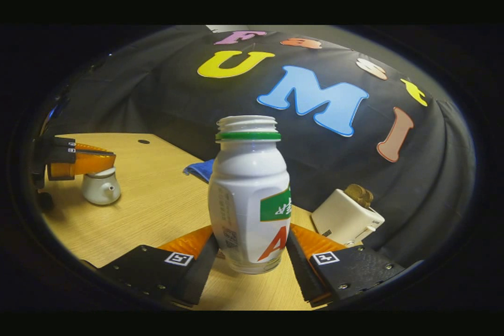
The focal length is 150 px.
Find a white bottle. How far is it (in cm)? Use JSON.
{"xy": [249, 181], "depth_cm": 8.3}
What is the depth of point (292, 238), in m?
0.11
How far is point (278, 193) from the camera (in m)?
0.09
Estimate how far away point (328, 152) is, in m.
0.45
